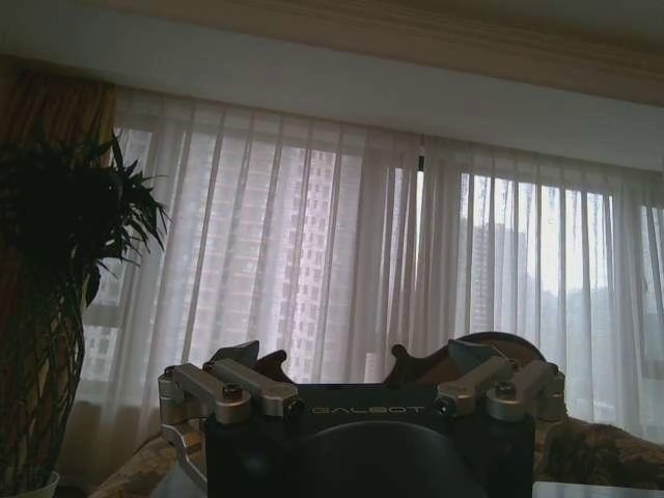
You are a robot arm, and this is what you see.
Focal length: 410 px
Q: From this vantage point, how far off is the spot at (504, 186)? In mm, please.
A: 2863mm from the camera.
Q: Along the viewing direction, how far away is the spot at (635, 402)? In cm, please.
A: Depth: 270.4cm.
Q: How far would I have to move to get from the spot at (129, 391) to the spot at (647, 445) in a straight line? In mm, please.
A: Roughly 2437mm in a straight line.
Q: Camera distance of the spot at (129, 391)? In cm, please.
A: It's 231.6cm away.
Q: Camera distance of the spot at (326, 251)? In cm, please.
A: Around 258.4cm.
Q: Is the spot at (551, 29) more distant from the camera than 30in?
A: Yes
